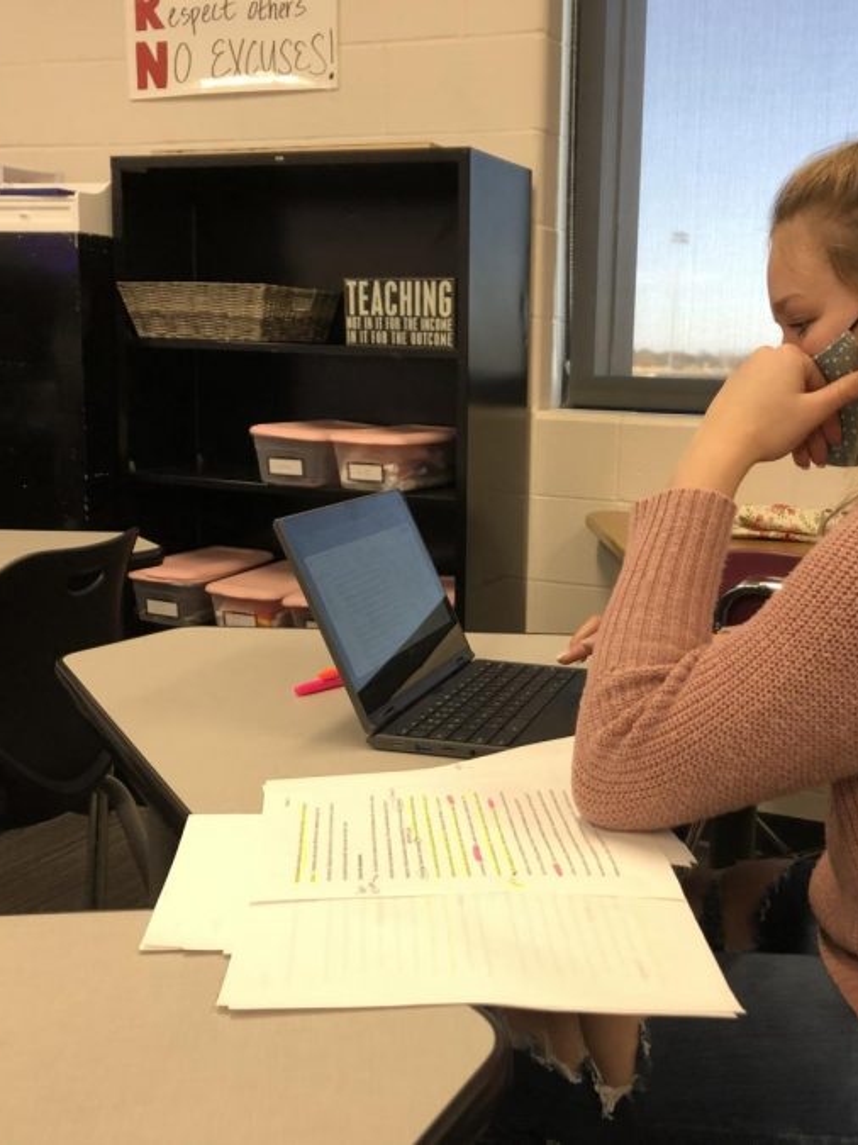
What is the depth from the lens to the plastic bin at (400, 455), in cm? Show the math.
Edge pixels: (334, 457), (453, 457)
Real size across the line of sight ~ 26.2 cm
Size in pixels = 453 - 334 = 119 px
Focal length ~ 1230 px
Depth = focal length * real size / size in pixels = 1230 * 26.2 / 119 = 270.8 cm
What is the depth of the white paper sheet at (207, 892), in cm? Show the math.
Edge pixels: (236, 814), (184, 952)
Real size across the line of sight ~ 10.2 cm
Size in pixels = sqrt((236 - 184)**2 + (952 - 814)**2) = 147 px
Depth = focal length * real size / size in pixels = 1230 * 10.2 / 147 = 85.3 cm
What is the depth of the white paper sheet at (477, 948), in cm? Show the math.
Edge pixels: (234, 948), (714, 955)
Real size across the line of sight ~ 29.6 cm
Size in pixels = sqrt((714 - 234)**2 + (955 - 948)**2) = 480 px
Depth = focal length * real size / size in pixels = 1230 * 29.6 / 480 = 75.8 cm
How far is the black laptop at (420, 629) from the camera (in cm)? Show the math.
Edge pixels: (377, 493), (493, 754)
Real size across the line of sight ~ 30.4 cm
Size in pixels = sqrt((493 - 377)**2 + (754 - 493)**2) = 286 px
Depth = focal length * real size / size in pixels = 1230 * 30.4 / 286 = 130.7 cm
